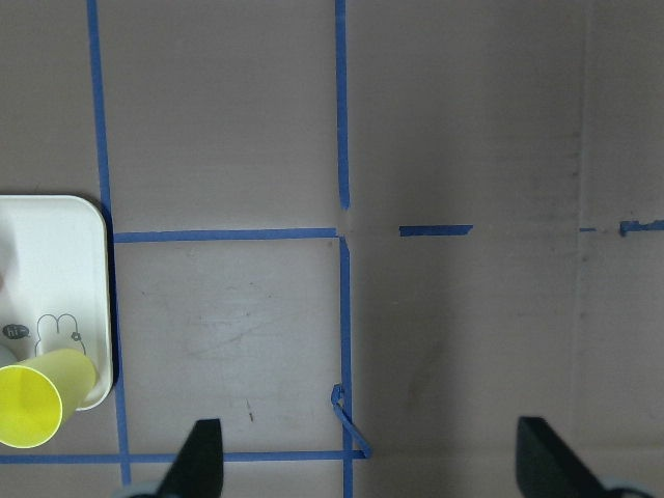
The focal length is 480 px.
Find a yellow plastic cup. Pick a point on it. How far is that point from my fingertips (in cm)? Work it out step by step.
Where the fingertips would meet: pixel (371, 423), depth ≈ 16.0 cm
Yellow plastic cup: pixel (43, 391), depth ≈ 47.8 cm
Ahead = object depth − fingertip depth = 47.8 − 16.0 = 31.8 cm
Right of the fingertips ≈ -30.5 cm
Down from the fingertips ≈ 8.5 cm
Total distance = √(ahead² + right² + down²) = √(31.8² + (-30.5)² + 8.5²) = 44.9 cm
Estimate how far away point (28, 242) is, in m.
0.487
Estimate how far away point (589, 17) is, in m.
0.461
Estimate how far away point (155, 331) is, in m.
0.499
